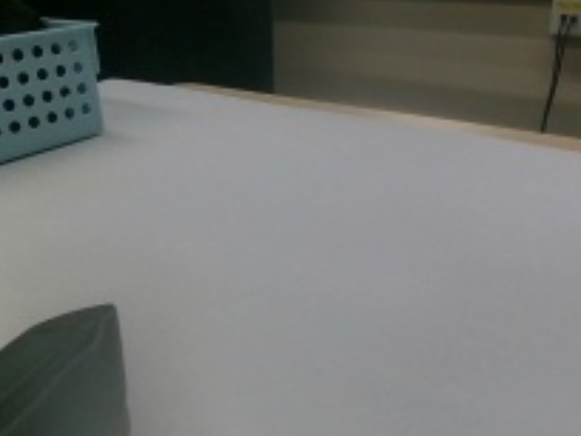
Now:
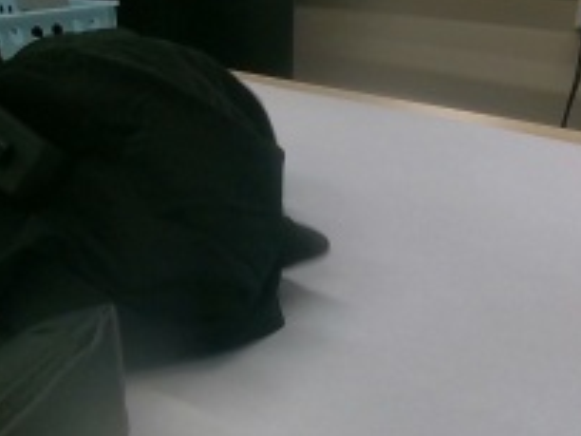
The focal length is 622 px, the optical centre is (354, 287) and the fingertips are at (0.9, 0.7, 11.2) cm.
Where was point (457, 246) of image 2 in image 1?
[439, 249]
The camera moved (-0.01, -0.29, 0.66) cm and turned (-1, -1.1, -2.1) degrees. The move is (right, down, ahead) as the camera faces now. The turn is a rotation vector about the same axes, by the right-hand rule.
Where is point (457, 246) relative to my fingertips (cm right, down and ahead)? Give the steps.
In image 1: (439, 249)
Lens distortion: small
With the camera's turn undone = (439, 249) rotated by (1, 1.1, 2.1) degrees = (453, 241)
Parallax in y = 241 - 246 = -5 px, too small to triangulate
Depth ≈ 30.3 cm
Right of the camera = (x - centre x) · depth / focal length = (457 - 354) · 30.3 / 622 = 5.0 cm
Down from the camera = (y - centre y) · depth / focal length = (246 - 287) · 30.3 / 622 = -2.0 cm
Offset = (right, down, depth) - fingertips = (5.0, -2.0, 30.3) - (0.9, 0.7, 11.2) = (4.1, -2.7, 19.1) cm
If I closed now, would that point be between the fingertips? no
